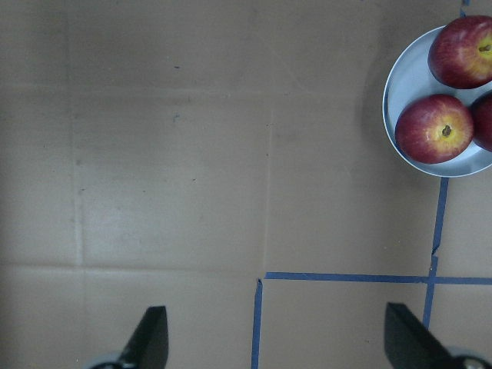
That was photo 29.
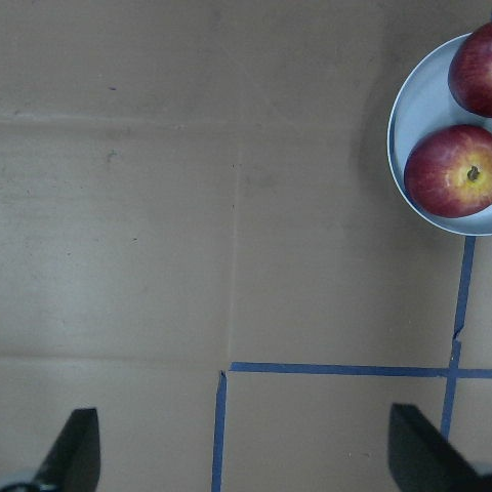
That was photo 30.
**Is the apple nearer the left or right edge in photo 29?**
right

